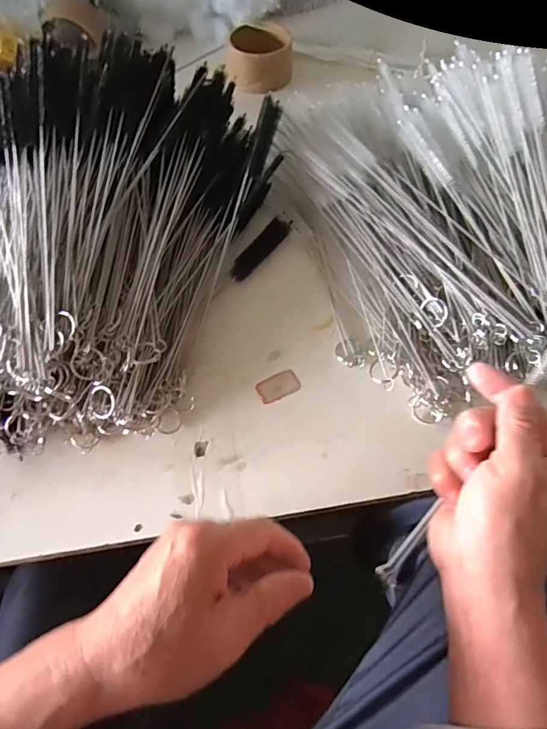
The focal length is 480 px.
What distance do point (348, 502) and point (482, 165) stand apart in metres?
0.325

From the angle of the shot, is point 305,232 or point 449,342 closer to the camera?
point 449,342

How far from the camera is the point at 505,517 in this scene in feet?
0.816

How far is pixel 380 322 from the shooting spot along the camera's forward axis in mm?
423

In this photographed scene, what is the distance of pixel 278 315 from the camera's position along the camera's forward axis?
44.9 centimetres

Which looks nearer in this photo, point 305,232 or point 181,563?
point 181,563

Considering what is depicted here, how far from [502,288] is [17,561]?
1.453ft

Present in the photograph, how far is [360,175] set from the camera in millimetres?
453

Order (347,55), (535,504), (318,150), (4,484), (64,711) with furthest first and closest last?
(347,55)
(318,150)
(4,484)
(535,504)
(64,711)

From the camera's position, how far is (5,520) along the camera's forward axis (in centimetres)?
37.0

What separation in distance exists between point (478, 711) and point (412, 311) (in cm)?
28.4

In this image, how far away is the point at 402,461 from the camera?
1.223ft

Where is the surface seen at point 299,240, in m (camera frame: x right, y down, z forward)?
(0.026, -0.126, 0.485)

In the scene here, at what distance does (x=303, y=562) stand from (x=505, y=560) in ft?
0.393

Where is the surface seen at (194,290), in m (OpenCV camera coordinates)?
(-0.071, -0.066, 0.428)

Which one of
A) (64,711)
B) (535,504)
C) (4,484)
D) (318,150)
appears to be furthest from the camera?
(318,150)

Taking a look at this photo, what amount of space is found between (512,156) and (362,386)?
24.7cm

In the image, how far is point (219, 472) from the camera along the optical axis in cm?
38.0

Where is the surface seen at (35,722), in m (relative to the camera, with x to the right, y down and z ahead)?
(-0.109, 0.164, 0.218)

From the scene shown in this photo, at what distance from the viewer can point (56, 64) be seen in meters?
0.424

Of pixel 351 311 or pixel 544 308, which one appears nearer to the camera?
pixel 544 308

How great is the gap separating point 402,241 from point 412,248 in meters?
0.012

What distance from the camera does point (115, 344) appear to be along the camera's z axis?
1.254 ft
